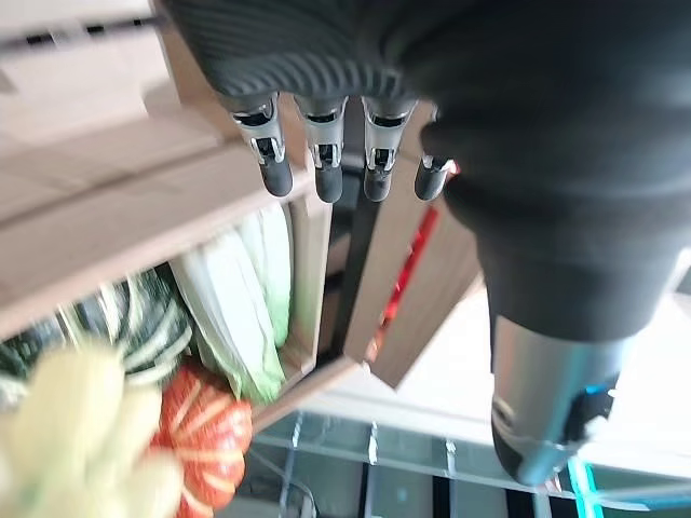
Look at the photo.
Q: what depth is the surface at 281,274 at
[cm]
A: It's roughly 35.6 centimeters from the lens.
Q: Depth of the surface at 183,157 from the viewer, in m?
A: 0.260 meters from the camera.
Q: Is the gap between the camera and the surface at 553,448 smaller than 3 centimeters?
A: no
